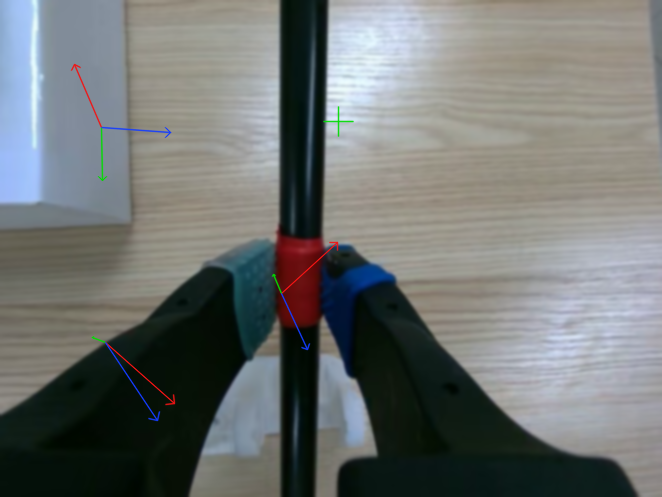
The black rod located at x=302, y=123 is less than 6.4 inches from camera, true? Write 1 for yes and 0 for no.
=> 1
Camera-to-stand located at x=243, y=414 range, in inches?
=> I'd estimate 8.0 inches.
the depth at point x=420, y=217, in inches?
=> Depth: 9.5 inches.
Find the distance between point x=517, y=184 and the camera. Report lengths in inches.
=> Depth: 9.8 inches.
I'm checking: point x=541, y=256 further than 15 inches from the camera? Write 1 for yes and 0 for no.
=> 0
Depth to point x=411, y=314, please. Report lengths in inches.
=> It's about 3.3 inches away.
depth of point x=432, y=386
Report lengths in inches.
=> Somewhere near 2.5 inches.
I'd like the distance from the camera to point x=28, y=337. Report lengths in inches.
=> I'd estimate 8.6 inches.
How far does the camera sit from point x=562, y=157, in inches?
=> 9.9 inches or so.
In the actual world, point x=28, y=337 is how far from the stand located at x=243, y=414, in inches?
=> Somewhere around 5.0 inches.
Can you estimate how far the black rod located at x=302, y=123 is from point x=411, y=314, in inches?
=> roughly 2.1 inches
